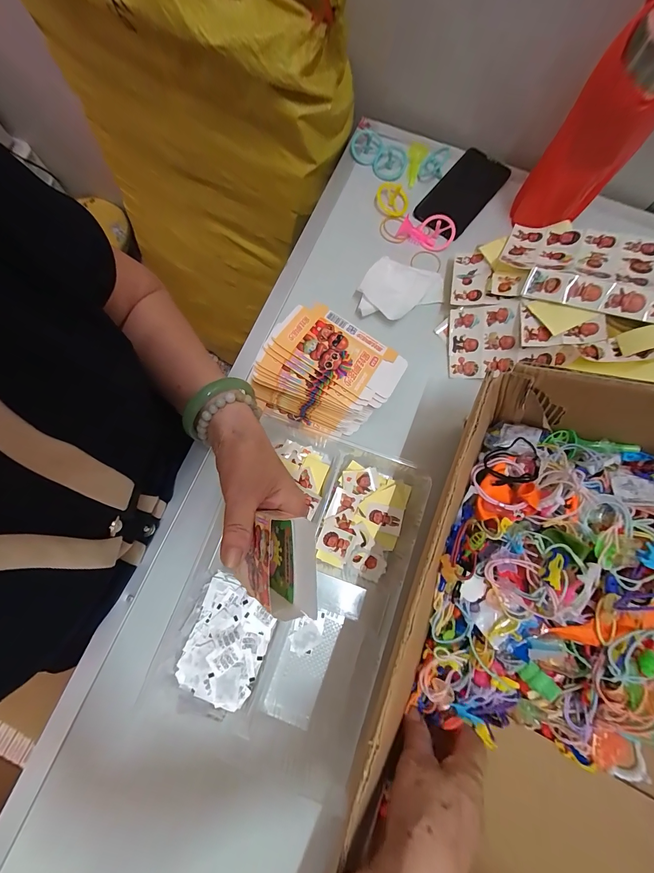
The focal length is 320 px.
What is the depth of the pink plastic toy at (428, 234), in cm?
45.1
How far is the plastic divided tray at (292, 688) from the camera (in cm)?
35.2
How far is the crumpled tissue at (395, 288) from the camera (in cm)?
43.0
